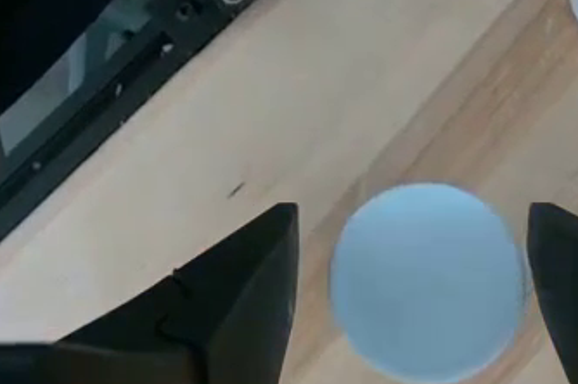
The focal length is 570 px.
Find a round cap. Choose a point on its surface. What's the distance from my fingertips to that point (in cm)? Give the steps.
Where the fingertips would meet: pixel (426, 234), depth ≈ 10.9 cm
Round cap: pixel (428, 275), depth ≈ 10.0 cm
Forward = object depth - fingertip depth = 10.0 - 10.9 = -0.9 cm
Right of the fingertips ≈ -0.1 cm
Down from the fingertips ≈ 0.6 cm
Straight-line distance = √(forward² + right² + down²) = √((-0.9)² + (-0.1)² + 0.6²) = 1.1 cm
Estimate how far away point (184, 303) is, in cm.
6.6
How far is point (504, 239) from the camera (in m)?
0.101
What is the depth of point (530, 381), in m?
0.160
